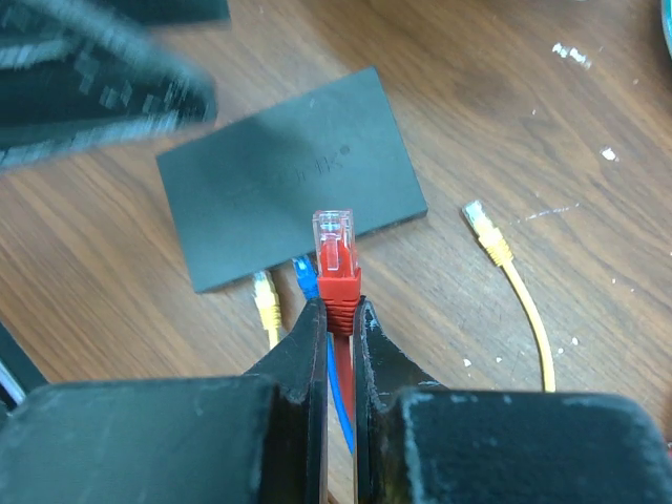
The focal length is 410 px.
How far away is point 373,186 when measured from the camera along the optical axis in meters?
0.255

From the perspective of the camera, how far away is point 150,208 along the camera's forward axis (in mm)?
303

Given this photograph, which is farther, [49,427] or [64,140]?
[64,140]

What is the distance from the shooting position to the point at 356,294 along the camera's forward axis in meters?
0.132

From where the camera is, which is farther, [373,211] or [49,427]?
[373,211]

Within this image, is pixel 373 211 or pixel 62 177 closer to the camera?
pixel 373 211

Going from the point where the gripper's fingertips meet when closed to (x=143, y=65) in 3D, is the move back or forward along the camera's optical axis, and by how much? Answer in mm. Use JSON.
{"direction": "back", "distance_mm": 46}

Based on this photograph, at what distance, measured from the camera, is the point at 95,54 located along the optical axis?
0.326 ft

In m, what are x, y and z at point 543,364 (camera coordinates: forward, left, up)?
(0.255, -0.124, -0.066)

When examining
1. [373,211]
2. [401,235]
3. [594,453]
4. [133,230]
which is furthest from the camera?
[133,230]

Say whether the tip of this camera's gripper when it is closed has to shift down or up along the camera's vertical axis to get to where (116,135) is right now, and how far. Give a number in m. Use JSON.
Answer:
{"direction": "up", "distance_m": 0.051}

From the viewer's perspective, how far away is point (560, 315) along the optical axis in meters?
0.258

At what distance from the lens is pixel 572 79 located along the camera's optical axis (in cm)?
26.5

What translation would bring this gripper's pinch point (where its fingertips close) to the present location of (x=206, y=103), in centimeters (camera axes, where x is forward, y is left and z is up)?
(-3.5, 3.7, 6.1)

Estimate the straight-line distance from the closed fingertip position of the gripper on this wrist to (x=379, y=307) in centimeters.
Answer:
12.8

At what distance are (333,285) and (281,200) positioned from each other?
145 millimetres

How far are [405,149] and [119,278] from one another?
226 millimetres

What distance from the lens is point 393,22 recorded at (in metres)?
0.285

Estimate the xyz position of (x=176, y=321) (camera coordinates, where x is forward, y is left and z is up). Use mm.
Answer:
(295, 120, -45)

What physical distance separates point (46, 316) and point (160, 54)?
0.953 ft

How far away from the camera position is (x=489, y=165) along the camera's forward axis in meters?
0.270

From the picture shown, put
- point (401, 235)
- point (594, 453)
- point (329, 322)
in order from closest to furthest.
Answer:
point (594, 453) → point (329, 322) → point (401, 235)

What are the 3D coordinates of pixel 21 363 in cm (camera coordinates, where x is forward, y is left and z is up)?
(31.4, 24.8, -8.1)

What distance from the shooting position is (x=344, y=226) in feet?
0.416

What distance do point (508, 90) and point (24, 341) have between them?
15.61 inches

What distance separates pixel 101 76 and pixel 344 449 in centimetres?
24.9

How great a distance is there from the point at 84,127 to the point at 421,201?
0.183 metres
